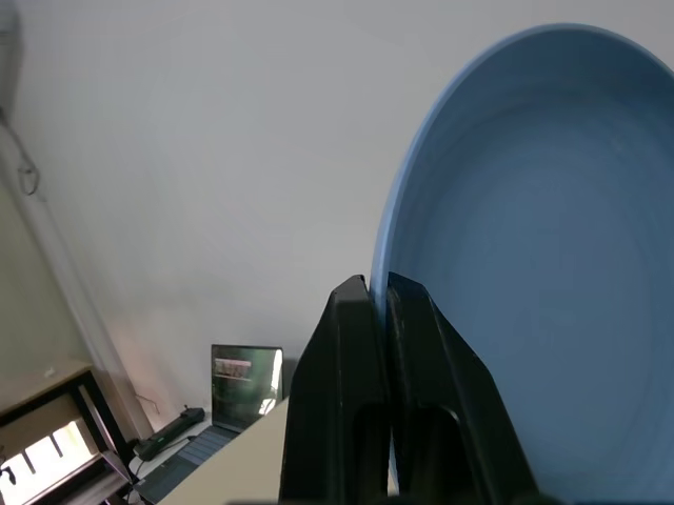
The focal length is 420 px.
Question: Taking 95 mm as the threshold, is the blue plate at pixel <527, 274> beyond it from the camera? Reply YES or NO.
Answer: YES

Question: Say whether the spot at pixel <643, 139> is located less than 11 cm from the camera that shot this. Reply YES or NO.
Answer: NO

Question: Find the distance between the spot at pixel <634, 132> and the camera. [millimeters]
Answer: 150 mm or so.

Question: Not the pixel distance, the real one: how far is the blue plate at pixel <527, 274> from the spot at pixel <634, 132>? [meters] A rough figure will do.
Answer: They're about 0.07 m apart.

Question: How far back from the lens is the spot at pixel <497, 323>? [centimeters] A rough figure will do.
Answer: Close to 13 cm.

